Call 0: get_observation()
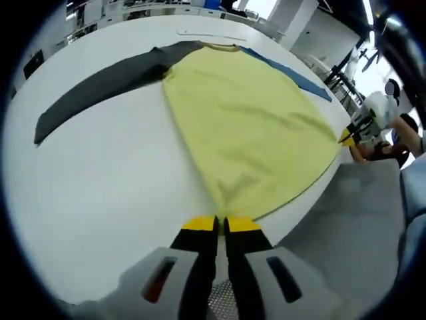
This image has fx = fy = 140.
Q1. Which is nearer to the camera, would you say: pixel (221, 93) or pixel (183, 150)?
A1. Pixel (183, 150) is the nearer one.

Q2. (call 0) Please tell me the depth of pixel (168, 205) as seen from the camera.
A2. Depth: 0.123 meters.

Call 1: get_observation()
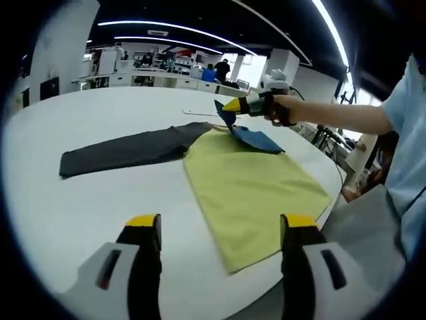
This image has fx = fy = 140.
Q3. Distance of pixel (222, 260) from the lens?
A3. Roughly 0.143 meters from the viewpoint.

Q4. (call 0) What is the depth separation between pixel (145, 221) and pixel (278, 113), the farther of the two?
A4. About 0.114 meters.

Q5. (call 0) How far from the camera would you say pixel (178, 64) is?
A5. The camera is 0.220 meters from pixel (178, 64).

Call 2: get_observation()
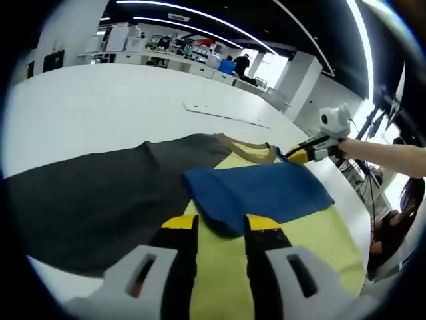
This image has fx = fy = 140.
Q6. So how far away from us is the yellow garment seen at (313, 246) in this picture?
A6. Its depth is about 0.134 meters.

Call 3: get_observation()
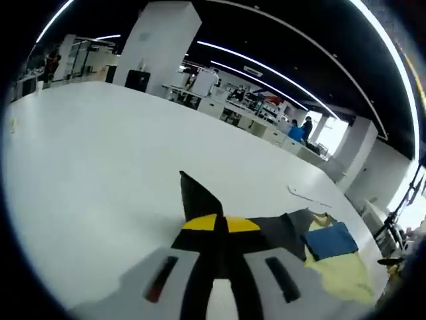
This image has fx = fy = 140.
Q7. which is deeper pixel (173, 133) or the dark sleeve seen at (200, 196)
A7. Pixel (173, 133) is the more distant one.

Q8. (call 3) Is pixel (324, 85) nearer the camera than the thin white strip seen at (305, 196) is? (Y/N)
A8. N.

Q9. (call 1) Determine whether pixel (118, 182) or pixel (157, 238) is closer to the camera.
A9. Pixel (157, 238), I think.

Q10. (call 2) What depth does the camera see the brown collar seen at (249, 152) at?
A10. Roughly 0.262 meters from the viewpoint.

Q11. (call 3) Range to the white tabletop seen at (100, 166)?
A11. 0.203 meters from the camera.

